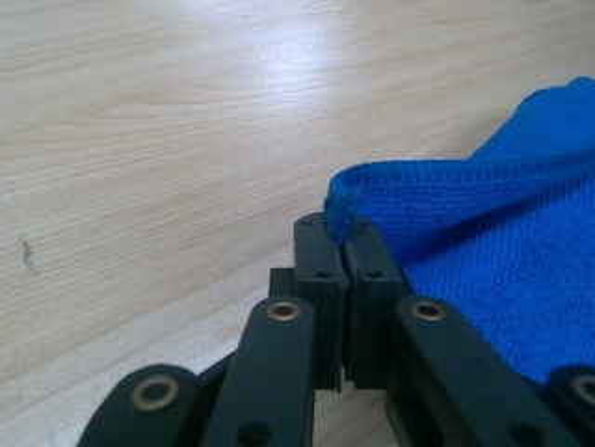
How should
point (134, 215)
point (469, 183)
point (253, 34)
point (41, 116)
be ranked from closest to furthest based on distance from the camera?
1. point (469, 183)
2. point (134, 215)
3. point (41, 116)
4. point (253, 34)

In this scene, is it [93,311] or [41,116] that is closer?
[93,311]

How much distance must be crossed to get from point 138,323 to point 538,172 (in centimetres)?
13.6

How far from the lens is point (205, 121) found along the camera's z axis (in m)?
0.191

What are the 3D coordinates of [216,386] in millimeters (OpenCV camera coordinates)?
(-13, 26, 65)

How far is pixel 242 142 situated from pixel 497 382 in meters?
0.154

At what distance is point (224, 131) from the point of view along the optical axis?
7.47 inches

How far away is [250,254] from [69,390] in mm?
72

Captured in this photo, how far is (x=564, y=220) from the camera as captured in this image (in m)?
0.146

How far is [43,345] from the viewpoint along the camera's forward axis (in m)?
0.126

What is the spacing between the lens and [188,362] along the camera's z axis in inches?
5.06

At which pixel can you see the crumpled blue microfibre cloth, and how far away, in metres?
(547, 243), 0.140 metres

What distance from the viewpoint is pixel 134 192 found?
163mm

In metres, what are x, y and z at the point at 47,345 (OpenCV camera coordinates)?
(-0.080, 0.039, 0.126)

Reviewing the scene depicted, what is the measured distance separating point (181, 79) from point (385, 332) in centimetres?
17.9

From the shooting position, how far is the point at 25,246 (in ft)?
0.473

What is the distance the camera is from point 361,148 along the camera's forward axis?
19.4 cm

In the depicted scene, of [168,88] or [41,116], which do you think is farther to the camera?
[168,88]
